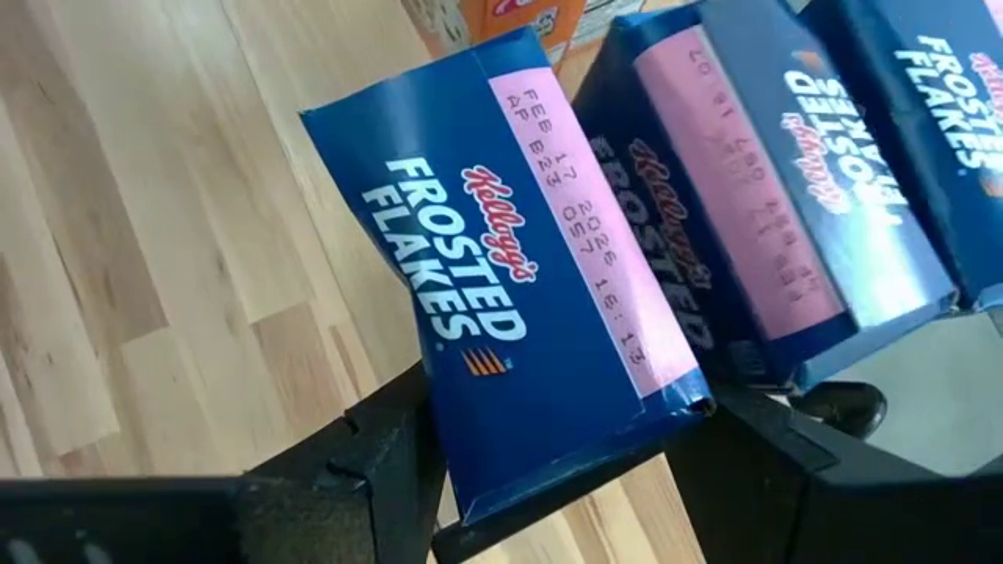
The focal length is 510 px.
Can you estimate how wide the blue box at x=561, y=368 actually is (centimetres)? Around 3.5 centimetres across.
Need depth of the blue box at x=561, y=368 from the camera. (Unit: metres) Depth: 0.074 metres.
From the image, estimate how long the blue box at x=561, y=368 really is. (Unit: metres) Somewhere around 0.066 metres.
